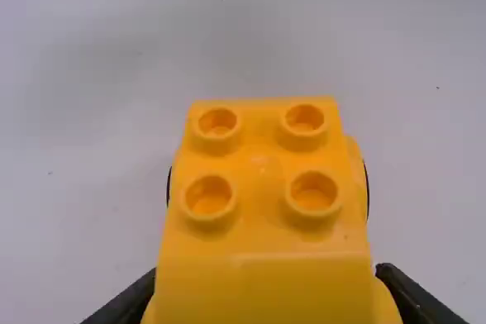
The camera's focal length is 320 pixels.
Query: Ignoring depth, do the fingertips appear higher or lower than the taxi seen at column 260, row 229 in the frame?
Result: lower
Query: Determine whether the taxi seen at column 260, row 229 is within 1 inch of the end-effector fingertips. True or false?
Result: false
